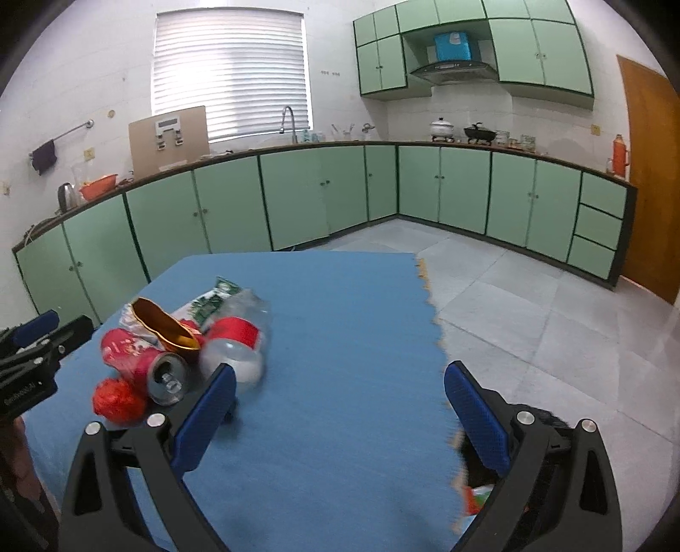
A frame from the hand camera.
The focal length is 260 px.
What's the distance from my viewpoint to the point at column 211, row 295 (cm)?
32.9 centimeters

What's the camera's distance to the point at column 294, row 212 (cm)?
178.6 centimeters

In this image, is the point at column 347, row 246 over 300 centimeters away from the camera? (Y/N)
N

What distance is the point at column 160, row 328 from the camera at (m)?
0.216 meters

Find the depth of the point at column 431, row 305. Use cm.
31.5 centimeters

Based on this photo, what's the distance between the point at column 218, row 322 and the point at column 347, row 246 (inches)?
69.8 inches

